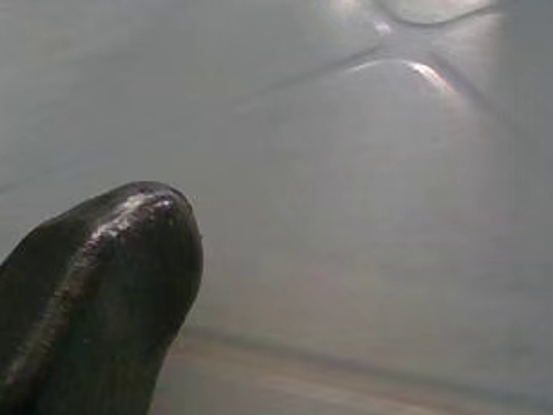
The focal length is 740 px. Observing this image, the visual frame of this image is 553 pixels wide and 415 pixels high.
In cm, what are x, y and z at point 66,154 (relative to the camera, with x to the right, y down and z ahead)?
(-4.1, -1.1, 15.4)

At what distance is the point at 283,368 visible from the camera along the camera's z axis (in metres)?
0.107

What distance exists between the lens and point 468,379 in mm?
101

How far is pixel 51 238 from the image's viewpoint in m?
0.082

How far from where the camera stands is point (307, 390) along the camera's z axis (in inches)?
4.08

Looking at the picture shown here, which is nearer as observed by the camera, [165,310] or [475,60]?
[165,310]

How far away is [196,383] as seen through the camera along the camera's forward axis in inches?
4.21

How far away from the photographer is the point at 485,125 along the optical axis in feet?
0.471

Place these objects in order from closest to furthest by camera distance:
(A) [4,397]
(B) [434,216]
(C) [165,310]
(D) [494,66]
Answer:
(A) [4,397] → (C) [165,310] → (B) [434,216] → (D) [494,66]

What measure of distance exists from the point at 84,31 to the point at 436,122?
100 mm

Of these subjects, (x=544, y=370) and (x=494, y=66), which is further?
(x=494, y=66)

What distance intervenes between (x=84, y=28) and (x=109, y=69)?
0.026 meters

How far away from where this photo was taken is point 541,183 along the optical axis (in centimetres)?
12.8

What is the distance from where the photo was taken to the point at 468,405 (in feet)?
0.321

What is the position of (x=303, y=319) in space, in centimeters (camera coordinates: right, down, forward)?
(0.4, 1.7, 11.3)

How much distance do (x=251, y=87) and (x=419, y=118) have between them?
0.131 ft

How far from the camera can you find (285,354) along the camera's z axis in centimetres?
10.9

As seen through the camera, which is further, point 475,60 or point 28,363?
point 475,60

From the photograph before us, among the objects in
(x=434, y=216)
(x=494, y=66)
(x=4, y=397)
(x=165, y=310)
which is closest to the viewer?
(x=4, y=397)

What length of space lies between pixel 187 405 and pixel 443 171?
6.2cm

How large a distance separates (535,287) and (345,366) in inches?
1.26

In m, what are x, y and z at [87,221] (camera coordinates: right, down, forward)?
(-0.020, 0.002, 0.085)

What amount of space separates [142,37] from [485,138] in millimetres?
94
